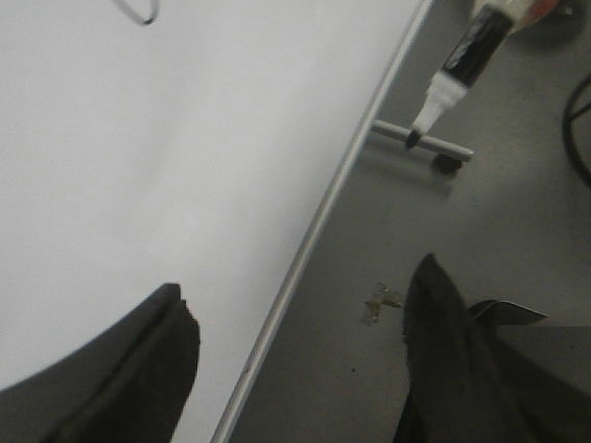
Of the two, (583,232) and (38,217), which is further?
(583,232)

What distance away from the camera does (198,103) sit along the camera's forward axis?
0.37m

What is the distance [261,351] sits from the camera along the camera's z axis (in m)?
0.44

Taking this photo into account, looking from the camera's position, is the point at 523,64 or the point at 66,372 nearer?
the point at 66,372

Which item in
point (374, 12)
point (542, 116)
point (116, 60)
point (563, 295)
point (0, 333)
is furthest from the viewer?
point (542, 116)

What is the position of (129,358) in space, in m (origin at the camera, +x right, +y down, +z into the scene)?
(-0.027, 0.022, 0.085)

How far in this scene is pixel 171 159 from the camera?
1.177 feet

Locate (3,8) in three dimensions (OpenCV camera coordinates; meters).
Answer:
(-0.156, -0.113, 0.273)

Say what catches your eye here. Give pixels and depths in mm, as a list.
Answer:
- caster (446, 164): 1257 mm
- marker (463, 60): 197 mm

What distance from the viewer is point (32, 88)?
28.9 cm

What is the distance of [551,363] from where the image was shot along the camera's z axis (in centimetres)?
70.4

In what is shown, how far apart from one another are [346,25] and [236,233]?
0.747ft

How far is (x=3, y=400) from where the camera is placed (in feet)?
0.23

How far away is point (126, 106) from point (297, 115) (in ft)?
0.53

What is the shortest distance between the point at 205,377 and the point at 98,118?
0.684ft

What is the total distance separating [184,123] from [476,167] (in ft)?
3.40

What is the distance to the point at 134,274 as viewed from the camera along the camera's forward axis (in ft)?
1.14

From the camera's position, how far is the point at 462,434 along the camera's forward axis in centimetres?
8.7
